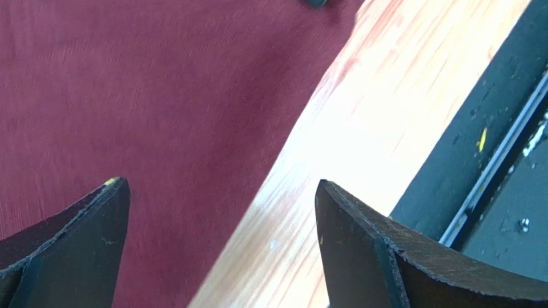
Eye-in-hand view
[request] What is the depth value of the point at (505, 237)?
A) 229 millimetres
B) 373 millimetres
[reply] A)
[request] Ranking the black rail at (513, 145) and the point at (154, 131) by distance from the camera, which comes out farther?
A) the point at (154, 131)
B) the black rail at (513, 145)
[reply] B)
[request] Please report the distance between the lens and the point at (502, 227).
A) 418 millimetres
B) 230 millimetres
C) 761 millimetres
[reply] B)
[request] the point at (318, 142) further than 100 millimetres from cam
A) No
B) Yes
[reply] B)
